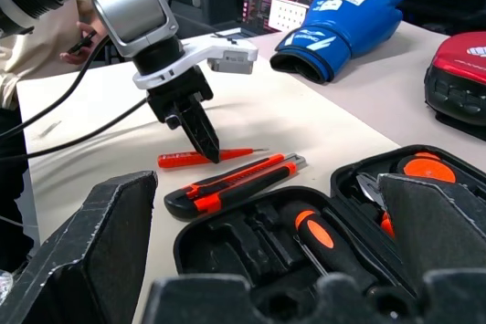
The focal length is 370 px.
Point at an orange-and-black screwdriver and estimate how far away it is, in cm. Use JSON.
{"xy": [332, 251], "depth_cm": 26.8}
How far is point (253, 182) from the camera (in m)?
0.353
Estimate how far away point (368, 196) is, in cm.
31.2
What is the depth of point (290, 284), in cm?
26.3
